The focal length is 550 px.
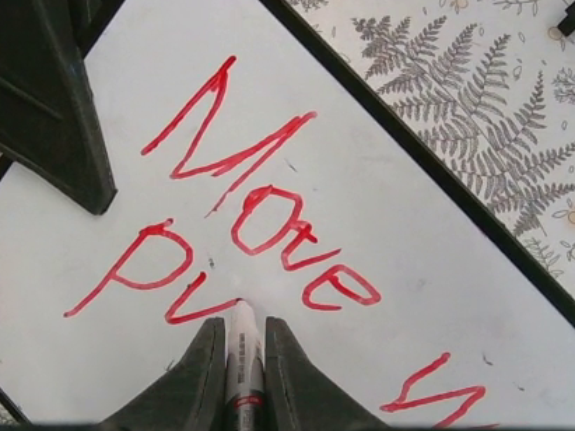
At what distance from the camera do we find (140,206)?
0.667 feet

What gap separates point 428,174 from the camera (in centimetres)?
17.6

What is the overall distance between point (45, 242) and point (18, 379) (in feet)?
0.218

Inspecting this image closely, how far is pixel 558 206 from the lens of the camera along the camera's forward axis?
30.3 cm

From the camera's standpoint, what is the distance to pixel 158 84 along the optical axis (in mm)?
194

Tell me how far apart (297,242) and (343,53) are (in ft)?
0.584

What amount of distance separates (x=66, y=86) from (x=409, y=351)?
0.150 meters

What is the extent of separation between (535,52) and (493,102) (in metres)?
0.041

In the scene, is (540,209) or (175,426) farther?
(540,209)

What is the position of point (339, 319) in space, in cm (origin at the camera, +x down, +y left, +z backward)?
(3.6, -1.8, -19.0)

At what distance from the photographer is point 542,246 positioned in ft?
0.973

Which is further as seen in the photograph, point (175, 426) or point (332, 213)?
point (332, 213)

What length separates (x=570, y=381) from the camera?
175 mm

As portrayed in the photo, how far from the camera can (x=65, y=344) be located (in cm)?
22.1

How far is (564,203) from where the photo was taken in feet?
0.994

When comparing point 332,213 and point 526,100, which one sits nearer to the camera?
point 332,213

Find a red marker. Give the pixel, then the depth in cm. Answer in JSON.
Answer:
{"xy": [242, 407], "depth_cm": 10.0}

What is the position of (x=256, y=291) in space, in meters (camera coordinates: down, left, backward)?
(0.027, 0.011, -0.196)
